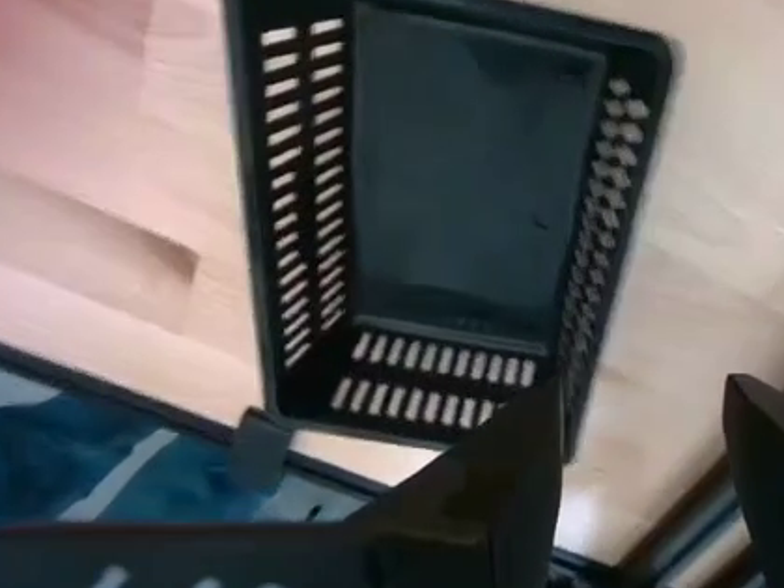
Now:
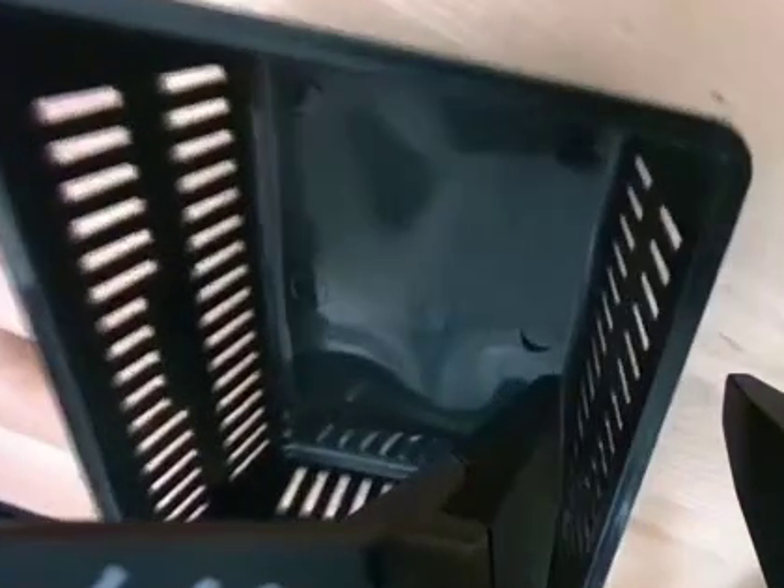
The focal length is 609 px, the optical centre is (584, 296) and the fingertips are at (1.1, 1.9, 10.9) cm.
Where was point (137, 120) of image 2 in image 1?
[300, 51]
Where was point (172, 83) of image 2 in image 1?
[319, 29]
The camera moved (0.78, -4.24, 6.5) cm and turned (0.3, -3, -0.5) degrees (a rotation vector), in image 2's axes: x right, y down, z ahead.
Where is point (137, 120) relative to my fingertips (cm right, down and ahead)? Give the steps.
In image 1: (300, 51)
Lens distortion: small
With the camera's turn undone = (300, 51) rotated by (-0.3, 3, 0.5) degrees = (341, 58)
Parallax in x = 341 - 137 = 204 px
Pixels from centre = 341 - 584 = -243 px
Depth = (focal length · move right - pixels from centre · move ahead) / parallax = (609 · 0.78 - (-243) · 6.5) / 204 = (475.02 - (-1579.5)) / 204 = 2054.52 / 204 = 10.1 cm
Right of the camera = (x - centre x) · depth / focal length = (137 - 584) · 10.1 / 609 = -7.4 cm
Down from the camera = (y - centre y) · depth / focal length = (120 - 296) · 10.1 / 609 = -2.9 cm
Offset = (right, down, depth) - fingertips = (-7.4, -2.9, 10.1) - (1.1, 1.9, 10.9) = (-8.5, -4.8, -0.8) cm
Between the fingers? no
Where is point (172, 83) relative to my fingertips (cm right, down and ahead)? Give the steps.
In image 1: (319, 29)
Lens distortion: small
With the camera's turn undone = (319, 29) rotated by (-0.3, 3, 0.5) degrees = (359, 36)
Parallax in x = 359 - 172 = 187 px
Pixels from centre = 359 - 584 = -225 px
Depth = (focal length · move right - pixels from centre · move ahead) / parallax = (609 · 0.78 - (-225) · 6.5) / 187 = (475.02 - (-1462.5)) / 187 = 1937.52 / 187 = 10.4 cm
Right of the camera = (x - centre x) · depth / focal length = (172 - 584) · 10.4 / 609 = -7.0 cm
Down from the camera = (y - centre y) · depth / focal length = (83 - 296) · 10.4 / 609 = -3.6 cm
Offset = (right, down, depth) - fingertips = (-7.0, -3.6, 10.4) - (1.1, 1.9, 10.9) = (-8.1, -5.5, -0.5) cm
Between the fingers? no
